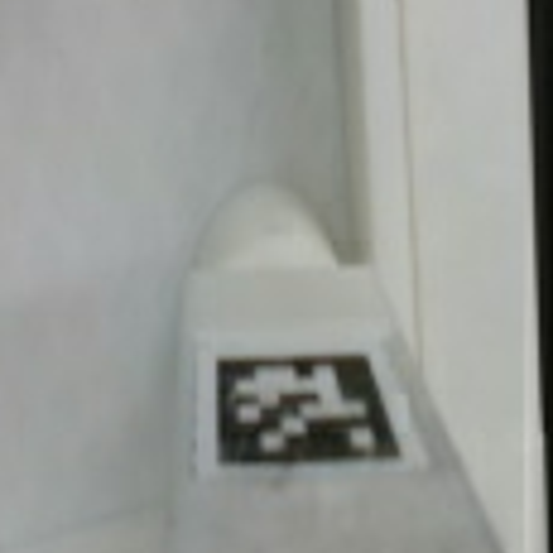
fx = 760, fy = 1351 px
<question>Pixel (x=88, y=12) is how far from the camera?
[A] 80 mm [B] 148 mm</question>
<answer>[B] 148 mm</answer>
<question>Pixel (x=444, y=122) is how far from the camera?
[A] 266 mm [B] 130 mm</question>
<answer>[B] 130 mm</answer>
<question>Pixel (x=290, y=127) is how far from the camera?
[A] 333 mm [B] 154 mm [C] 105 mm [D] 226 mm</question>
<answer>[B] 154 mm</answer>
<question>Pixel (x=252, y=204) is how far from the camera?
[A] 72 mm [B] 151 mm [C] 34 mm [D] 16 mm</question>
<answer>[B] 151 mm</answer>
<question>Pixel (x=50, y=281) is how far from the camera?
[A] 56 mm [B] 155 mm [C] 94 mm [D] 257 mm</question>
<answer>[B] 155 mm</answer>
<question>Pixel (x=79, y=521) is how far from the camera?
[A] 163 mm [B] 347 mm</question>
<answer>[A] 163 mm</answer>
